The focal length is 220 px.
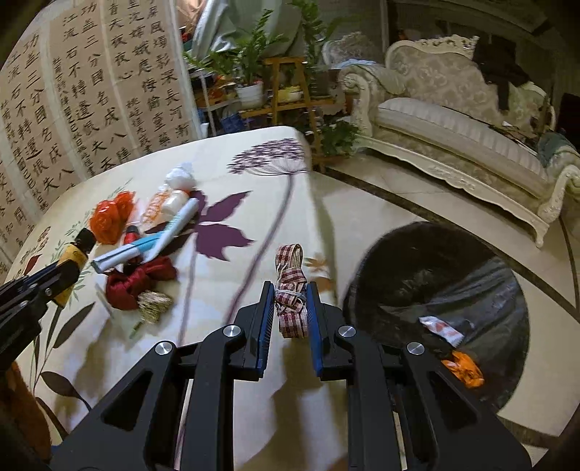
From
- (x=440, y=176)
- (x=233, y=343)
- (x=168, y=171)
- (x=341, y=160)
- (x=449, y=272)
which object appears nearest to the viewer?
(x=233, y=343)

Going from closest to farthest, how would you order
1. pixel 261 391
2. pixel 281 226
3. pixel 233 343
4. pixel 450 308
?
pixel 233 343
pixel 261 391
pixel 281 226
pixel 450 308

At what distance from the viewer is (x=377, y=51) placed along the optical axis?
102.48 inches

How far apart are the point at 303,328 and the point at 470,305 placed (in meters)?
0.295

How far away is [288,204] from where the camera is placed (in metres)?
0.226

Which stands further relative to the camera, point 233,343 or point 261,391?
point 261,391

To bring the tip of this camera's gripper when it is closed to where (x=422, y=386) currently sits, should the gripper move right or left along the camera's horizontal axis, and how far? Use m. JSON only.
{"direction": "right", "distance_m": 0.038}

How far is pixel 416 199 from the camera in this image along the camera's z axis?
117.9 cm

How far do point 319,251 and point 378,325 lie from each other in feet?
0.427

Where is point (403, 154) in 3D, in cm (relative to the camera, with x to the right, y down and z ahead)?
(75.4, -53.0, 129.8)

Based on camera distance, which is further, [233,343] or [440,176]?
[440,176]

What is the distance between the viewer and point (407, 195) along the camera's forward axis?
47.41 inches

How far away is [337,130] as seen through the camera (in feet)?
4.313

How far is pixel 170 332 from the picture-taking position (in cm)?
13.7

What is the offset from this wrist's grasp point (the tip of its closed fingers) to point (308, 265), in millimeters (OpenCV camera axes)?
(12, -12, 41)

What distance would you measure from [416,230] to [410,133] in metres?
1.206

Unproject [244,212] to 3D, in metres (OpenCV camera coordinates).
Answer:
(-0.047, -0.022, 0.224)

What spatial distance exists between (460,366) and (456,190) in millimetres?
1458

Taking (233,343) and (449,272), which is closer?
(233,343)

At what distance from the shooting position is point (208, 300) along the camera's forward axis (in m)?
0.156

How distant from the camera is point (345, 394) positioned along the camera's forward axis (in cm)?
10.2

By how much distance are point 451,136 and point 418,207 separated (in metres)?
0.492

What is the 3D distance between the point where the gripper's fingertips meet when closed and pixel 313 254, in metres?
0.054

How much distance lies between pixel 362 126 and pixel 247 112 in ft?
2.671

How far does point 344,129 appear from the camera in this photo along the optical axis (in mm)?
1310

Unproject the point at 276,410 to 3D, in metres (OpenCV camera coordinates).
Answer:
(-0.008, 0.101, 0.099)

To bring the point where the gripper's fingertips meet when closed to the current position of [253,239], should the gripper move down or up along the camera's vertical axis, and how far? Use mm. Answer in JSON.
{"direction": "up", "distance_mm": 32}
